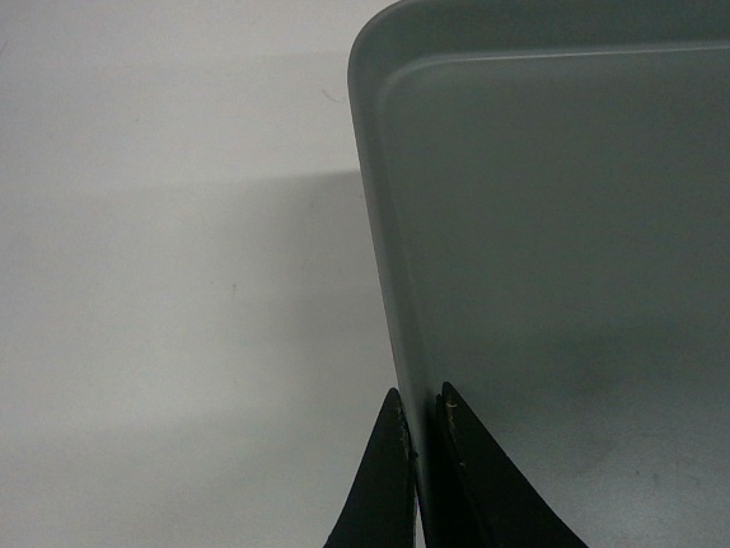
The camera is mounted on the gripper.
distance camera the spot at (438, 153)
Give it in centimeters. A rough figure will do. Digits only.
14
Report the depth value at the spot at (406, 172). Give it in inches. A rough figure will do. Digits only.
5
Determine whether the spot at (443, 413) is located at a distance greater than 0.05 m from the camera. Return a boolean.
true
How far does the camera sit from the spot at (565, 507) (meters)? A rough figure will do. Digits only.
0.09
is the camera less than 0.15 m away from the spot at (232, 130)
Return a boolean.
false
